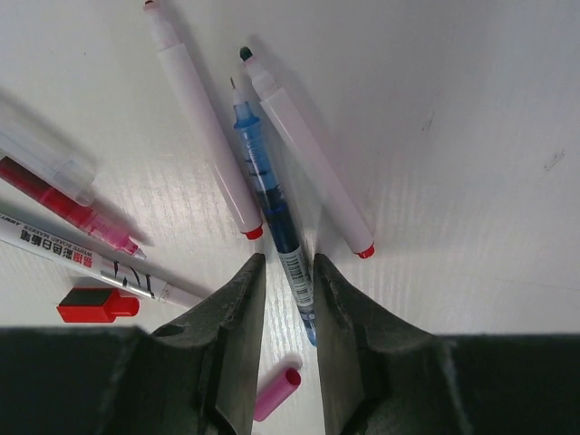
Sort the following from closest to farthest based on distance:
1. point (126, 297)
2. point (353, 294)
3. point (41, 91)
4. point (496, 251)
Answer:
1. point (353, 294)
2. point (41, 91)
3. point (496, 251)
4. point (126, 297)

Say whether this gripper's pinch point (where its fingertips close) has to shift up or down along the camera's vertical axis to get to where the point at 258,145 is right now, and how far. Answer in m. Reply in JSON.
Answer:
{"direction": "up", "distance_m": 0.041}

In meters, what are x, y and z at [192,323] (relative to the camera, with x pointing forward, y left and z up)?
(0.079, 0.023, -0.024)

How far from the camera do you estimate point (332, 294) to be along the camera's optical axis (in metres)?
0.099

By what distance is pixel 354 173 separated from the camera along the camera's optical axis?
0.127m

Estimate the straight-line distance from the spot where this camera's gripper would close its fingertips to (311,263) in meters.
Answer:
0.010

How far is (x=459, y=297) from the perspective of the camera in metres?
0.156

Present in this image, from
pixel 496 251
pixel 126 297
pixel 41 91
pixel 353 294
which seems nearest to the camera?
pixel 353 294

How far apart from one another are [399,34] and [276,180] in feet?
0.197

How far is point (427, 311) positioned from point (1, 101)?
187mm

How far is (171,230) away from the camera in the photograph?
0.479 feet

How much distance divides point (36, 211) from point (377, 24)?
148 mm

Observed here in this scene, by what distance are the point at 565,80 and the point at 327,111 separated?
0.237ft

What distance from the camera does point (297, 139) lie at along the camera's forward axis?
11.9cm

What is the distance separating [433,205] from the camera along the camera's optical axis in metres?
0.132

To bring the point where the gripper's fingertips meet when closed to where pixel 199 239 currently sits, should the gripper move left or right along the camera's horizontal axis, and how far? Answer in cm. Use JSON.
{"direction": "left", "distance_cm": 3.7}

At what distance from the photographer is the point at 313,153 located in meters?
0.121

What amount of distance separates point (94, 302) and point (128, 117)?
3.53 inches

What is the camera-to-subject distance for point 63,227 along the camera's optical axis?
149 mm

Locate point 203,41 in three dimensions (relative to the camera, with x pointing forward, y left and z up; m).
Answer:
(0.107, 0.027, 0.053)

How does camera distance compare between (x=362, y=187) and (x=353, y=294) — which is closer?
(x=353, y=294)

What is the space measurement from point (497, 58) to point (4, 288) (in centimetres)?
22.9

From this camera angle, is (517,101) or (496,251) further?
(496,251)

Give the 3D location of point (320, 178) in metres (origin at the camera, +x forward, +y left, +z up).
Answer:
(0.126, -0.010, 0.014)

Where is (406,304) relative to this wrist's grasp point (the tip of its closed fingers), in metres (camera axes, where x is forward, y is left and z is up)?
(0.010, -0.053, -0.022)

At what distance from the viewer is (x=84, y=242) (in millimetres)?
151
